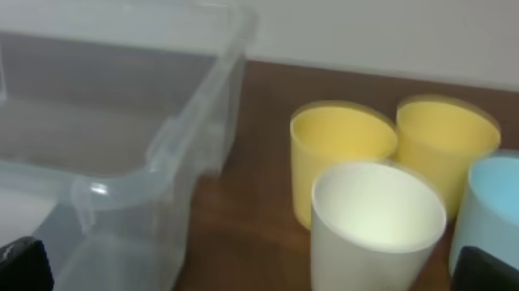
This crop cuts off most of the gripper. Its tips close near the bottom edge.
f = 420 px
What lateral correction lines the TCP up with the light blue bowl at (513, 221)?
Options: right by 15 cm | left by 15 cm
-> right by 15 cm
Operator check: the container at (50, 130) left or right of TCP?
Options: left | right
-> left
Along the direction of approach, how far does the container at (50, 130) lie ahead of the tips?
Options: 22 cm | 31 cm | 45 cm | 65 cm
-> 31 cm
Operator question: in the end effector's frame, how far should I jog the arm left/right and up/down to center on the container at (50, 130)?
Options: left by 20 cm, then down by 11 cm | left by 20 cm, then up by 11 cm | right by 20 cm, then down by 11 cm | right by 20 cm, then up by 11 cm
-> left by 20 cm, then down by 11 cm
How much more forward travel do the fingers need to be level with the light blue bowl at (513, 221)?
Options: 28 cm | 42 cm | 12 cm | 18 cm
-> 12 cm
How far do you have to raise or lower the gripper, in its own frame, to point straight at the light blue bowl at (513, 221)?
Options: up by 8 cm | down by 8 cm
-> down by 8 cm
